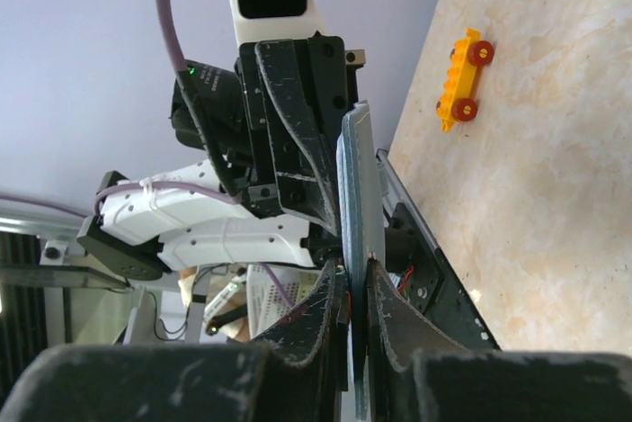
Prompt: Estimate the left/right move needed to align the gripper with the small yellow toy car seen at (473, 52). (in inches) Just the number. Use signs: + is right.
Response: 4.8

